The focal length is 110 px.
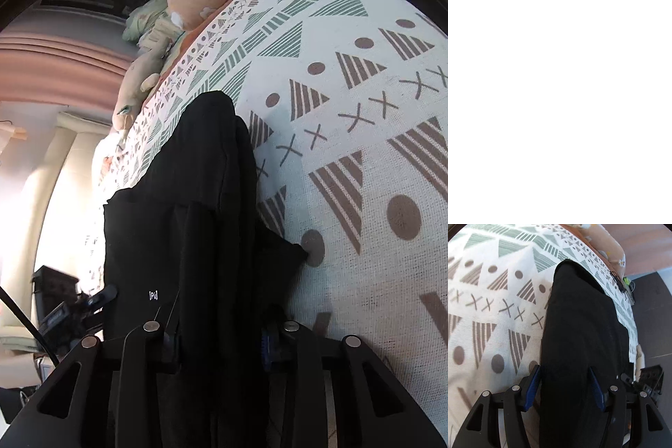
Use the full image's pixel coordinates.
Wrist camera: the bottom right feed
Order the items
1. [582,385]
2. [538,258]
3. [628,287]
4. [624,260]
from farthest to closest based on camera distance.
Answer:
[628,287], [624,260], [538,258], [582,385]

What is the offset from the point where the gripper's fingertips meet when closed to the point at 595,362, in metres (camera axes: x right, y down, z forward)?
(0.044, -0.005, 0.009)

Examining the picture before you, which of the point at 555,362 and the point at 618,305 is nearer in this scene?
the point at 555,362

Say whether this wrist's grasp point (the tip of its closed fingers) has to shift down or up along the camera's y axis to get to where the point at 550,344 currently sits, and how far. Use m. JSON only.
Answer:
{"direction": "up", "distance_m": 0.032}

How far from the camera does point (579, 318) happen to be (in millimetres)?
137

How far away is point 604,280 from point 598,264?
0.333ft

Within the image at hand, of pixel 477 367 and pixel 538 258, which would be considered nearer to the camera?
pixel 477 367

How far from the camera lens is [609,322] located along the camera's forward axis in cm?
17.1

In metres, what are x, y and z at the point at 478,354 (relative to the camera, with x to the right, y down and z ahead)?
(-0.079, 0.017, 0.079)

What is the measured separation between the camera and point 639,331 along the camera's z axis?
1256 mm

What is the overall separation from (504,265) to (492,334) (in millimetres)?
109

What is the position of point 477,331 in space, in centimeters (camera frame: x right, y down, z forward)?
(-8.3, -0.6, 8.3)

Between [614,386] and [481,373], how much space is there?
4.70 inches

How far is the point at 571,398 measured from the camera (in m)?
0.10

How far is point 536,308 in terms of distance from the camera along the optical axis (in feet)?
0.46

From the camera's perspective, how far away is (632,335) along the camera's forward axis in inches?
19.01

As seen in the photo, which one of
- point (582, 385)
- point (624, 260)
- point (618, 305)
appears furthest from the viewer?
point (624, 260)

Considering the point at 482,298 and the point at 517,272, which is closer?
the point at 482,298

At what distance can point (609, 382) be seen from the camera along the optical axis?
7.8cm

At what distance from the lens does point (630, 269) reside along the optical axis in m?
1.01

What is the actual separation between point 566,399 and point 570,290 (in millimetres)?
143

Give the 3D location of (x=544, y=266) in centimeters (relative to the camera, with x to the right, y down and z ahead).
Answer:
(-3.1, -13.7, 17.5)

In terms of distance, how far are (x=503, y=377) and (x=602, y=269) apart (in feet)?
1.89

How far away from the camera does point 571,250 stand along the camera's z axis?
0.900 ft

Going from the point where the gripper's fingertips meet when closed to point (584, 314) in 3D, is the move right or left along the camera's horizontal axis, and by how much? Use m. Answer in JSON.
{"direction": "right", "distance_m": 0.030}

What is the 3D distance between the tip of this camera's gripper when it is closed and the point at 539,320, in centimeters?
7.1

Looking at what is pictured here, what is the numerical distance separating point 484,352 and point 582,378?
0.355 feet
